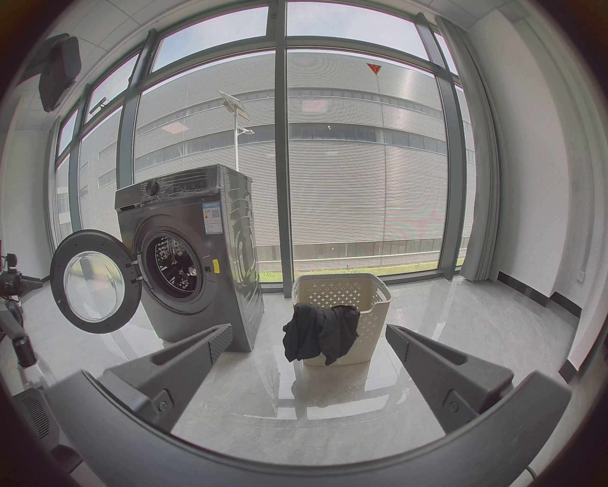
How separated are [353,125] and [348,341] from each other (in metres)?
1.310

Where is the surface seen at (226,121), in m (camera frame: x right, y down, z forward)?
(-0.563, -0.881, 0.969)

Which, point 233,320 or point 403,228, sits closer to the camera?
point 233,320

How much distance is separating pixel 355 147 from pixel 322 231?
66.1cm

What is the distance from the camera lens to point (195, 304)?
61.4 centimetres

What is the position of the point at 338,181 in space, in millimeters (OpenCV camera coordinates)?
(249, -431, 1119)

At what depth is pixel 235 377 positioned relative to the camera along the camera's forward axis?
564 mm

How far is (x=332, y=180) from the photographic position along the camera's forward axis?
111.4 cm

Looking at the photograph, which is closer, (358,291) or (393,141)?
(358,291)

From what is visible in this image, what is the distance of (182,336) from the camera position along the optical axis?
0.665 meters

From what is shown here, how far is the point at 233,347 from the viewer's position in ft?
2.241

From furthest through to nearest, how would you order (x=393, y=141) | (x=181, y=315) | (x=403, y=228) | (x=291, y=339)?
(x=403, y=228) > (x=393, y=141) > (x=181, y=315) > (x=291, y=339)

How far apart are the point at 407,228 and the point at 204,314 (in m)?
1.522

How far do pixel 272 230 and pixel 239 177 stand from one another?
1.867 feet

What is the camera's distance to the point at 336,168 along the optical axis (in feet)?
3.591

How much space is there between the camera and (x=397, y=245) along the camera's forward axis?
1.294 metres

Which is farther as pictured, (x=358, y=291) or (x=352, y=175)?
(x=352, y=175)

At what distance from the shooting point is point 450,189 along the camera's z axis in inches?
45.05

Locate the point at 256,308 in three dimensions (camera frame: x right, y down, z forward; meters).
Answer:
(-0.258, 0.360, 0.837)

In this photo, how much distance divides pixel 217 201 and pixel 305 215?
2.430 feet

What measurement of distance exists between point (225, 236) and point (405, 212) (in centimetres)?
131.3

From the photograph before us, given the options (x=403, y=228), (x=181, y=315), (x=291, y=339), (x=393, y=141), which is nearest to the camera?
(x=291, y=339)

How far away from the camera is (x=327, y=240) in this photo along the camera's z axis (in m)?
1.243
